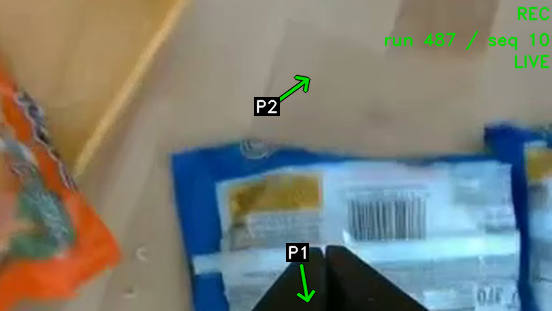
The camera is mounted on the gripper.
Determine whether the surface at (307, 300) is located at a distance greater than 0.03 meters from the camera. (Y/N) Y
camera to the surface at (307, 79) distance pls 0.24 meters
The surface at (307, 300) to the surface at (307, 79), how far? 0.17 meters
